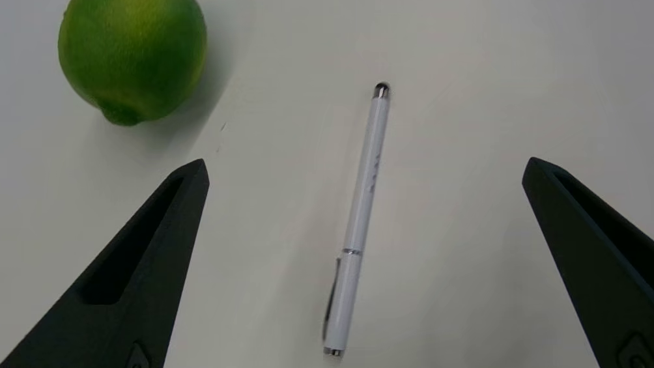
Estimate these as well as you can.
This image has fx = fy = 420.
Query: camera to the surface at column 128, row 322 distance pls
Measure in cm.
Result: 7.2 centimeters
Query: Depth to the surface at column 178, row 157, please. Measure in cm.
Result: 23.6 centimeters
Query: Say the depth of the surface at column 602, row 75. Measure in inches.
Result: 8.6 inches
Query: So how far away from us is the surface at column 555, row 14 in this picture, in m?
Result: 0.233 meters
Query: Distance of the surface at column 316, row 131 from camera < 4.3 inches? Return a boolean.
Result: false
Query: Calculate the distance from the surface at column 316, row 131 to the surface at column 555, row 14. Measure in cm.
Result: 15.1 centimeters
